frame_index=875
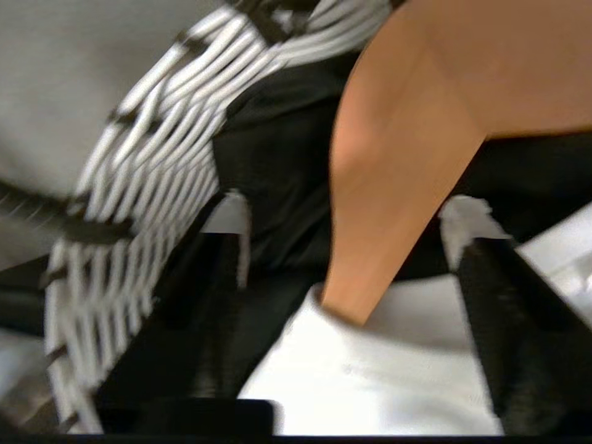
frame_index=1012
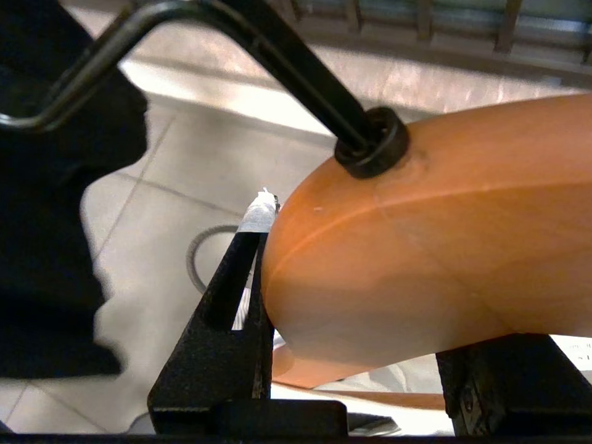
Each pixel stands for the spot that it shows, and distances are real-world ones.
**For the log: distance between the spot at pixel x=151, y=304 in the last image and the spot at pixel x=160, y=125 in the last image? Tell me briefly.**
Around 53.8 centimeters, point to point.

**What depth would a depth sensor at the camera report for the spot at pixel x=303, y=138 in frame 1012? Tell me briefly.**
About 100.4 centimeters from the camera.

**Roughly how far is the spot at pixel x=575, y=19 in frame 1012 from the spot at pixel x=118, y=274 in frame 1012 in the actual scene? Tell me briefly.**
Best guess: 112.1 centimeters.

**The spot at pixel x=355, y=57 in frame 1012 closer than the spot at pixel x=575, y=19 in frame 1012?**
No

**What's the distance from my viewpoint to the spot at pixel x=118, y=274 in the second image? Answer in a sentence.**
The spot at pixel x=118, y=274 in the second image sits about 108.6 centimeters away.

